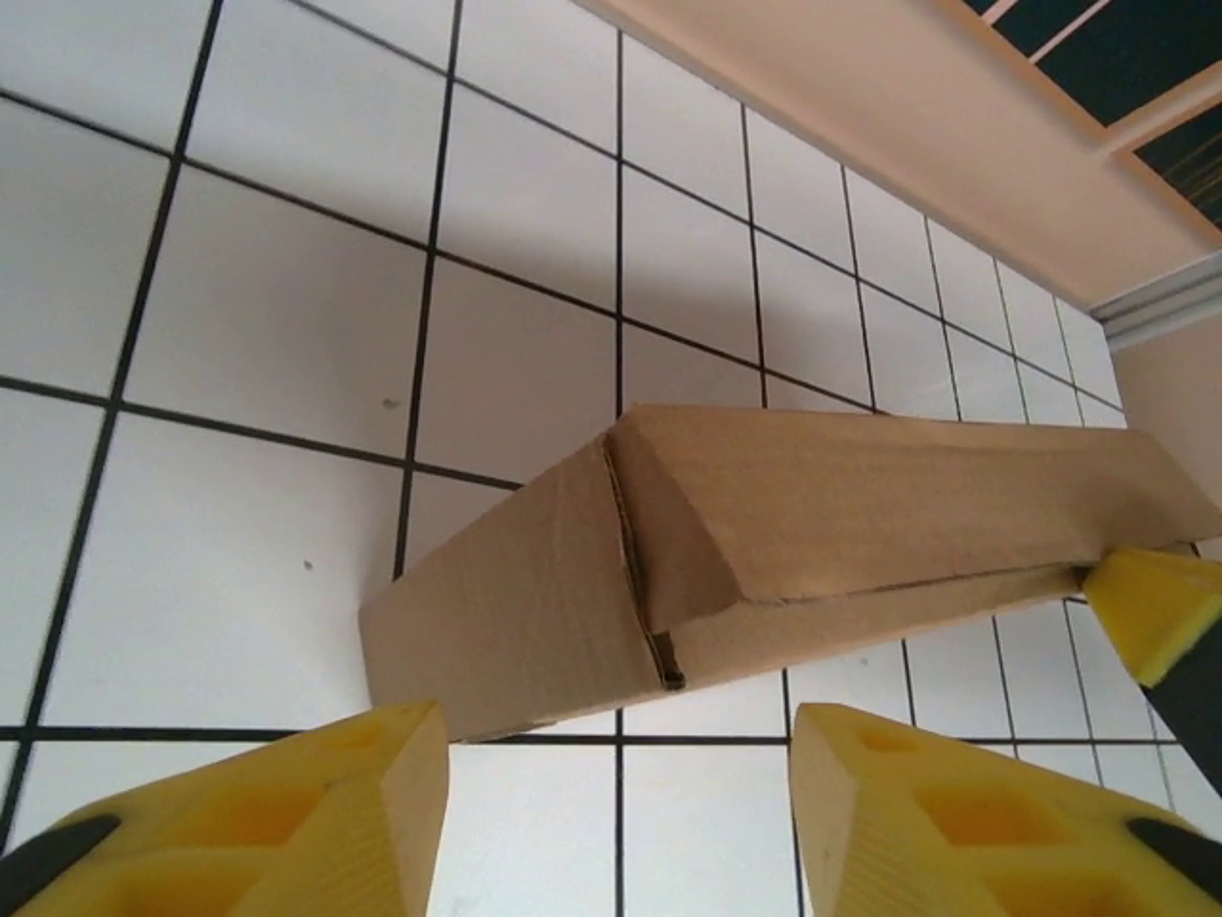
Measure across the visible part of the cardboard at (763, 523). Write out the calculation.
Actual size ≈ 30.8 cm
Edge pixels: (361, 621), (1139, 433)
Apparent size = √((1139 − 361)² + (621 − 433)²) = 800 px
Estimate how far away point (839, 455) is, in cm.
17.1
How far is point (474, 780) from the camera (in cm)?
27.3
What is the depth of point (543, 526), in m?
0.169
